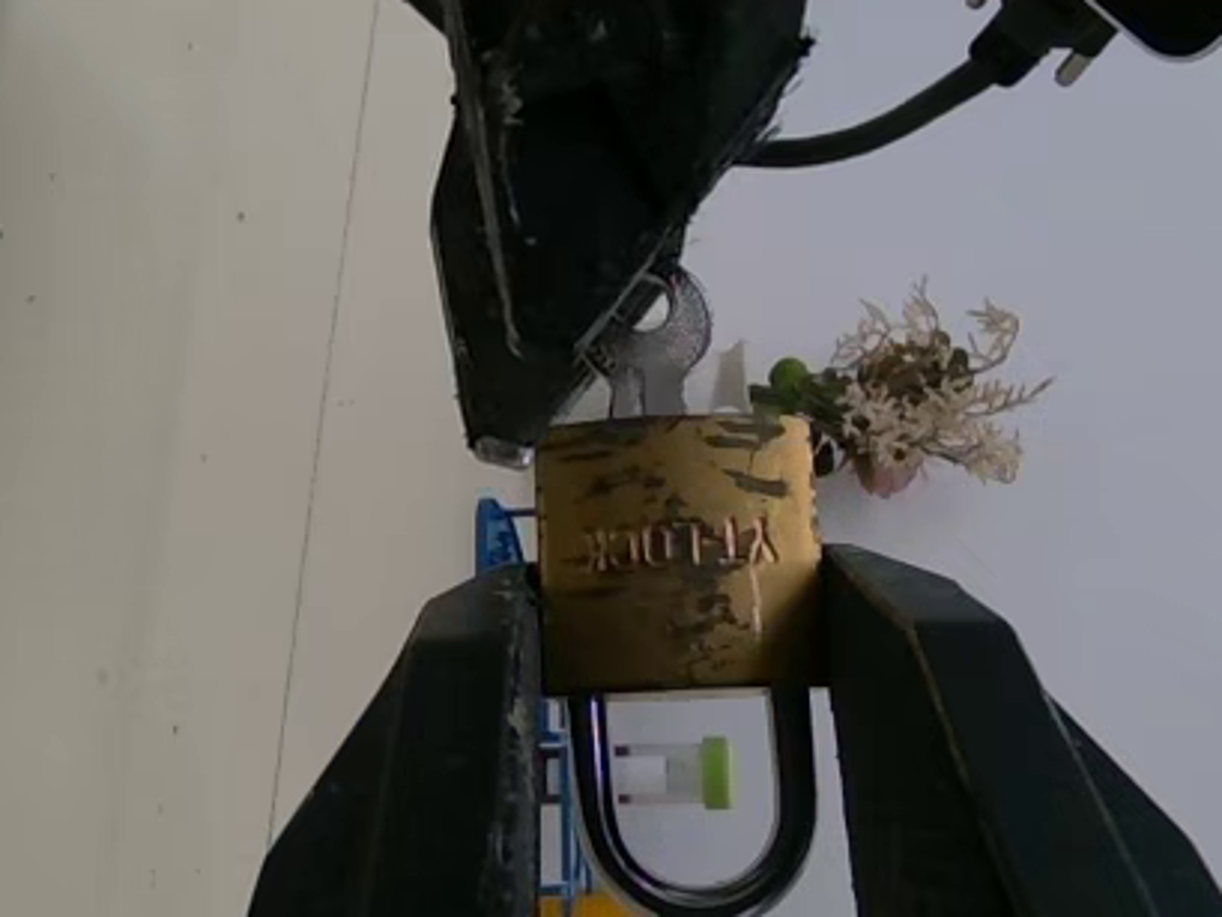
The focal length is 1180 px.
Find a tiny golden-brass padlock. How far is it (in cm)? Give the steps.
Pixel: (679, 548)
Edges: (540, 559), (818, 549)
Size in pixels = √((818 − 540)² + (559 − 549)²) = 278 px
Actual size ≈ 2.3 cm
Distance from the camera = focal length × actual size / size in pixels = 1180 × 2.3 / 278 = 9.8 cm
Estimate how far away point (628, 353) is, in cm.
11.0
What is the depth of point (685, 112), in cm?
8.5
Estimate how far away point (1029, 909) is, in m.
0.060
